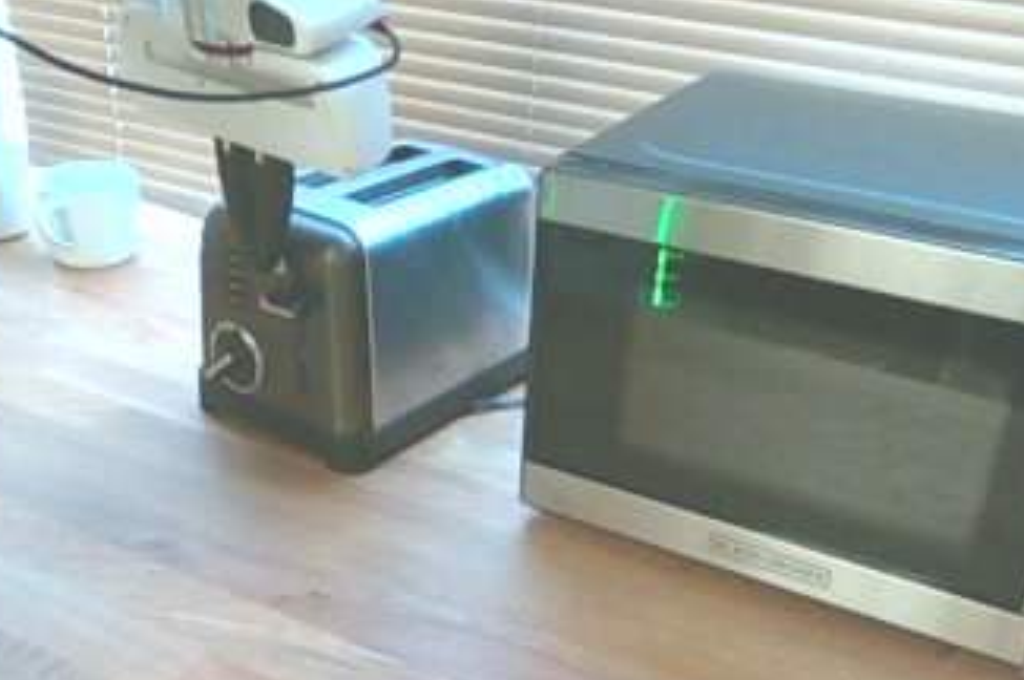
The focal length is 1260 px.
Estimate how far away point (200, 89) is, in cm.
77.2
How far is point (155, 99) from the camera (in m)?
0.80
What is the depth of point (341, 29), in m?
0.68
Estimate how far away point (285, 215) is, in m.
0.81
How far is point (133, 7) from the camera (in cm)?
77.0
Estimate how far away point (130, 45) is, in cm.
79.1
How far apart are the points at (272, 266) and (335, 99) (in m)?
0.17
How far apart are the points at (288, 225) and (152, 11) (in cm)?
15.4
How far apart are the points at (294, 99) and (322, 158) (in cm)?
3.7
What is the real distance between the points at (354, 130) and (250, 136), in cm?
9.1
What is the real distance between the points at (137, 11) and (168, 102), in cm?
5.8
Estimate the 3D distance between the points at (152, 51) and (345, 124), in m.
0.16
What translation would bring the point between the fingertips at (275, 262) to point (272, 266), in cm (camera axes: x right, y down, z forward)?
-0.1, 0.4, -1.4
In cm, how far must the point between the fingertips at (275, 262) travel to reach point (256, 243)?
2.2
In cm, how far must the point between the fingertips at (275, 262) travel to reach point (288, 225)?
3.4
